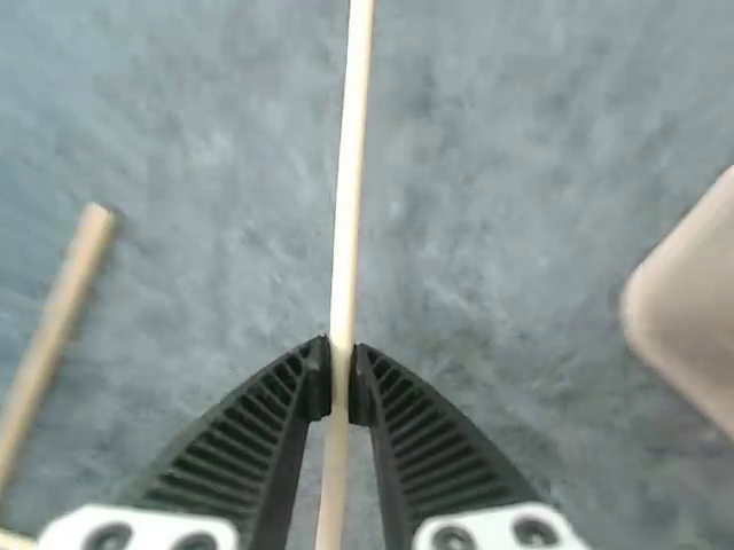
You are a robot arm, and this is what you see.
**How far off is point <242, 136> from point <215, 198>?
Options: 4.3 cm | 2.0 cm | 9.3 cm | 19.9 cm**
2.0 cm

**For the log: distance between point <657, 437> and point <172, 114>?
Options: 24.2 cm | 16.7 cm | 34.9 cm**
16.7 cm

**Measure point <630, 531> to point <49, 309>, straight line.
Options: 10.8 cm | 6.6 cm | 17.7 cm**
17.7 cm

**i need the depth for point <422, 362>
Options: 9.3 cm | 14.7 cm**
14.7 cm

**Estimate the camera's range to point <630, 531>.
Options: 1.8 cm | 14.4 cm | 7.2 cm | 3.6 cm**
14.4 cm

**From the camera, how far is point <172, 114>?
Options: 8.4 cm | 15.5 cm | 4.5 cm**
15.5 cm

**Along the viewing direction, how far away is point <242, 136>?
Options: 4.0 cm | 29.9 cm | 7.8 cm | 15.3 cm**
15.3 cm

